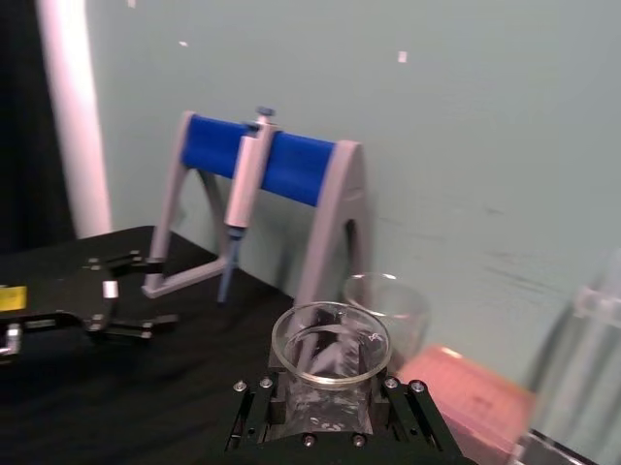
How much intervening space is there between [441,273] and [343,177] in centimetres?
16.8

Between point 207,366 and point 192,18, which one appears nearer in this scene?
point 207,366

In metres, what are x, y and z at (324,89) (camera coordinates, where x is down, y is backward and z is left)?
(-0.183, -0.485, -0.021)

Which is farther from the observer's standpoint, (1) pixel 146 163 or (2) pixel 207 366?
(1) pixel 146 163

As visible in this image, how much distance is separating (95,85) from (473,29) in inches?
35.56

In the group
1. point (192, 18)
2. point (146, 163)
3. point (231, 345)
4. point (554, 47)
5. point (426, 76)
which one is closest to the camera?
point (554, 47)

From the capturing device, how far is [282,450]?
0.10m

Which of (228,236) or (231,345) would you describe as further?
(228,236)

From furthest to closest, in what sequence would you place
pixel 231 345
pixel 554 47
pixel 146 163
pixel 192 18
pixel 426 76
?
pixel 146 163
pixel 192 18
pixel 231 345
pixel 426 76
pixel 554 47

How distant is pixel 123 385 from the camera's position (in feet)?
1.35

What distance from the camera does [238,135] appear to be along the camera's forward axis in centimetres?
47.0

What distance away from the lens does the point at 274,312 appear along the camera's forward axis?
22.45 inches

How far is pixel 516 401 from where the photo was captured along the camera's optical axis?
0.37 meters

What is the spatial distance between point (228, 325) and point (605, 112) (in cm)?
47.3

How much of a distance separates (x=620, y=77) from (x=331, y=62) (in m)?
0.29

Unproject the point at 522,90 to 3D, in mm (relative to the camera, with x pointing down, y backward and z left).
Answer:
(-129, -341, -193)

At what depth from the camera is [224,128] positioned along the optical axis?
0.48 meters

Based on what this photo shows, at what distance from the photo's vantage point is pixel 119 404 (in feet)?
1.27

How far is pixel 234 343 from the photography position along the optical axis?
0.49 meters

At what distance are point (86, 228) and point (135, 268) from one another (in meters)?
0.77

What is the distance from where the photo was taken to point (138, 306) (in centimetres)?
54.8

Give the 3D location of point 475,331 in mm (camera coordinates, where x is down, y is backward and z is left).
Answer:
(110, -422, -186)

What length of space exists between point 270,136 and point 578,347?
14.62 inches
